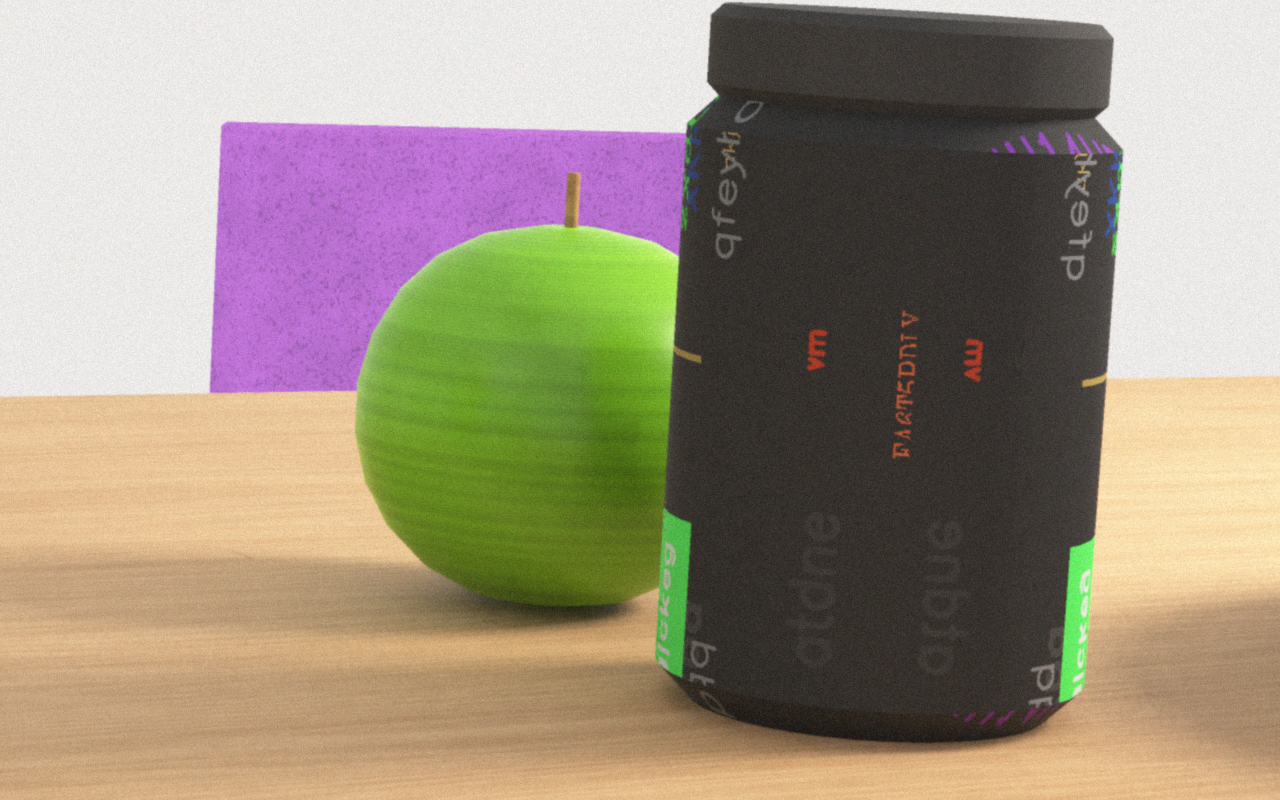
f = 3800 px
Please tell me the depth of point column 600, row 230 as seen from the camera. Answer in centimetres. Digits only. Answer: 70.4
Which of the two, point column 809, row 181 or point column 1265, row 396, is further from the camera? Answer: point column 1265, row 396
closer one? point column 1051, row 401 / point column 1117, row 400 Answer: point column 1051, row 401
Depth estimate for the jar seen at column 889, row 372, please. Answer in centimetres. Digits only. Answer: 59.3
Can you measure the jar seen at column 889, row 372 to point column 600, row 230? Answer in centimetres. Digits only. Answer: 12.3
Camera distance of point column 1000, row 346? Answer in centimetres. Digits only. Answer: 59.6
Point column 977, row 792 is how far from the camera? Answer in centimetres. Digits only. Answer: 57.4
